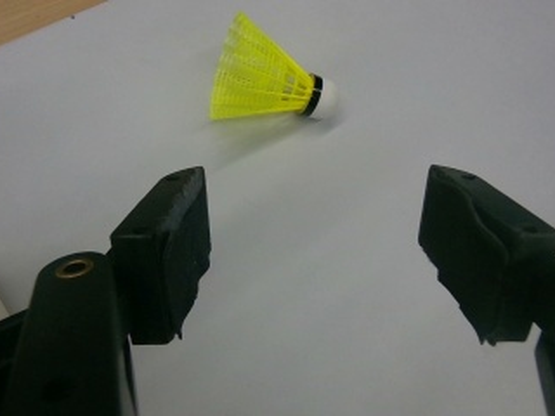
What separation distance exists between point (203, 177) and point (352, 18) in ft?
0.792

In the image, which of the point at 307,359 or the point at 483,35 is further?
the point at 483,35

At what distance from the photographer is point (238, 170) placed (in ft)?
0.793

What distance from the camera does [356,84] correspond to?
0.893 ft

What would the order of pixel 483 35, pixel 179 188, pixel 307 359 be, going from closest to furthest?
pixel 179 188
pixel 307 359
pixel 483 35

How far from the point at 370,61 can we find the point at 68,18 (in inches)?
8.50

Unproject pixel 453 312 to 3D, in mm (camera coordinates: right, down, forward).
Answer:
(109, 65, 228)

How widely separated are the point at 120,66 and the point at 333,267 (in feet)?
0.636

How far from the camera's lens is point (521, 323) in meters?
0.076

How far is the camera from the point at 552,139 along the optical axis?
27.6cm

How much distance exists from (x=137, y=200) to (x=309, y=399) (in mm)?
151

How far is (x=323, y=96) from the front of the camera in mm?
236

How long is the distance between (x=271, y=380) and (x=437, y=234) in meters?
0.147

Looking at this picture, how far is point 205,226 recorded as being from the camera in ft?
0.352

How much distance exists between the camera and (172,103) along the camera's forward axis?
0.251 m

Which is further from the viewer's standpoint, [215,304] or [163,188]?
[215,304]

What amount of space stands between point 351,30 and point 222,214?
17.6 cm

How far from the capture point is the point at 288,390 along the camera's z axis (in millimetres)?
205

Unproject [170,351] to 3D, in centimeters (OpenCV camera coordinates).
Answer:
(-5.8, 7.8, 20.5)

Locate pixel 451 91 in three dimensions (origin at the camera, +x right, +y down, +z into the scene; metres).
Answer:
(0.132, -0.089, 0.280)

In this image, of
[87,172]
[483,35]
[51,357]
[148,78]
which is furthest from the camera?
[483,35]

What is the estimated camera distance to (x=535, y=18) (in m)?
0.313

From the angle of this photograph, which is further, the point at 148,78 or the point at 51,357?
the point at 148,78
